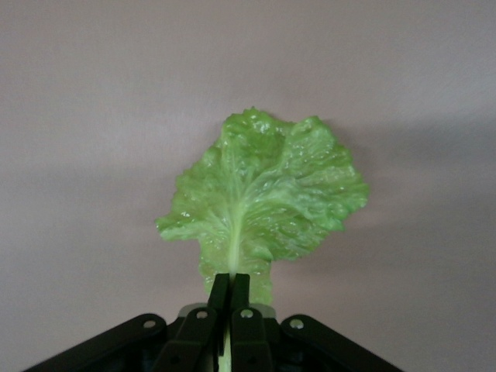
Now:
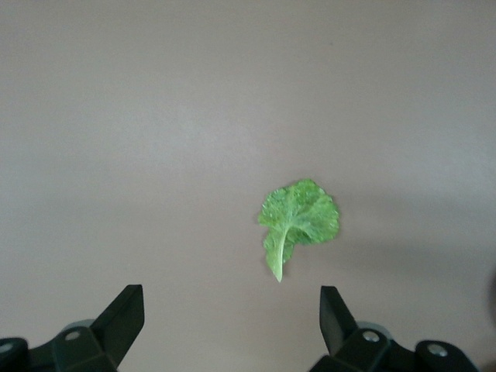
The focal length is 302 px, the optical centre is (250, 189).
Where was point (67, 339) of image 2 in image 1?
on the gripper
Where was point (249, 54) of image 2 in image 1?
out of view
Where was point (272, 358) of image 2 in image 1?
out of view
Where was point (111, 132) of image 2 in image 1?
out of view
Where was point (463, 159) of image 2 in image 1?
out of view
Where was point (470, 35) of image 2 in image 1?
out of view
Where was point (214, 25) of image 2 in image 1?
out of view
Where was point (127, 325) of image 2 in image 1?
on the gripper
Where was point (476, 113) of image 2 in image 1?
out of view
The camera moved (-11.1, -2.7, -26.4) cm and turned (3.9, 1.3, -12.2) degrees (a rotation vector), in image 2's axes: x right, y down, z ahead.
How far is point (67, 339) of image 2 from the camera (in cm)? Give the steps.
In image 1: it moves with the camera, so can't triangulate
Estimated depth ≈ 10.2 cm
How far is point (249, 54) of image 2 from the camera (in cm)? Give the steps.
In image 1: out of view, so can't triangulate
Estimated depth ≈ 50.5 cm
